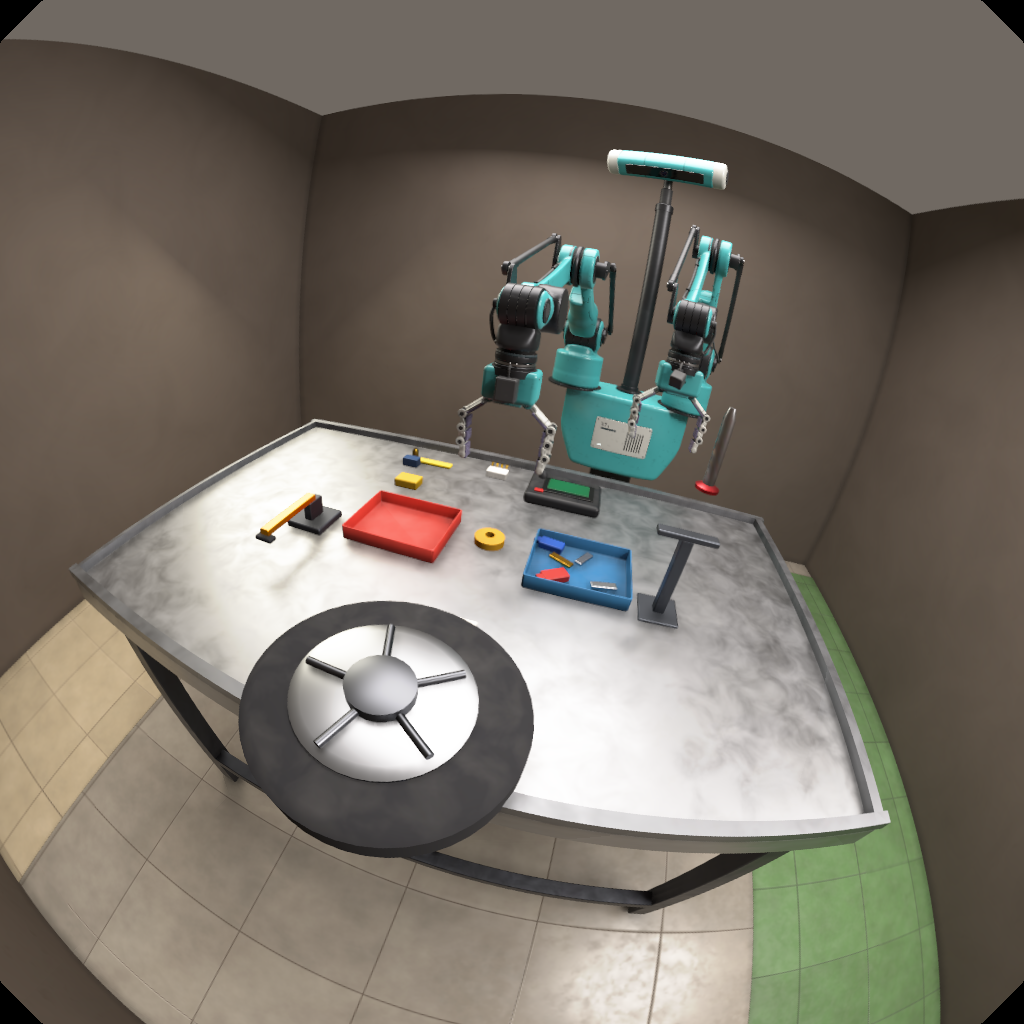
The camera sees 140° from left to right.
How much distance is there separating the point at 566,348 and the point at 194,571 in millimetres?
1115

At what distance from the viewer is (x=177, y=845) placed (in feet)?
2.014

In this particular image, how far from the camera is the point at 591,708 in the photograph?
47.7 centimetres

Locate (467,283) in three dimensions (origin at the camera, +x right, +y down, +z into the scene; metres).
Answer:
(-0.247, -1.269, 2.080)

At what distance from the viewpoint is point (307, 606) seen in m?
0.554

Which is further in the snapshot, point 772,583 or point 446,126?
point 446,126

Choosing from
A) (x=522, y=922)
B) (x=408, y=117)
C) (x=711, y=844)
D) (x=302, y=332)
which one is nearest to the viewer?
(x=711, y=844)

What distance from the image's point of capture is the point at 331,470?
0.932 meters

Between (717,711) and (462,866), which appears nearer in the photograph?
(717,711)

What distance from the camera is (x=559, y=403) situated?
2.298 metres

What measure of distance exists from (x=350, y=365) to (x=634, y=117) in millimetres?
2268

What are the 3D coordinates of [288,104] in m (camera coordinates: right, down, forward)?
(-1.314, -2.397, 1.357)

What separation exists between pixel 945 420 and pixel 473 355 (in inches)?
100.42

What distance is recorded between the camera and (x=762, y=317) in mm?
1793

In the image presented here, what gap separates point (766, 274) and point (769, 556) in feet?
5.732

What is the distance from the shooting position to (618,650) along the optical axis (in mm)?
571

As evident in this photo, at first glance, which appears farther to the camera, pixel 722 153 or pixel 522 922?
pixel 722 153

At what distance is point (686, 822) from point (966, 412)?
2.104 m

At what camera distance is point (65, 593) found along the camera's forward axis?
3.529 ft

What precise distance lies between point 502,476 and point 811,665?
0.777 metres

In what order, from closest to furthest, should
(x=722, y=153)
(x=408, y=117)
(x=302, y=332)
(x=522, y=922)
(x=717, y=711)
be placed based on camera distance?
1. (x=717, y=711)
2. (x=522, y=922)
3. (x=722, y=153)
4. (x=408, y=117)
5. (x=302, y=332)

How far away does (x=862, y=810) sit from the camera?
1.026 ft

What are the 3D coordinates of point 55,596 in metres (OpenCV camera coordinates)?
(-2.008, 0.372, 1.017)
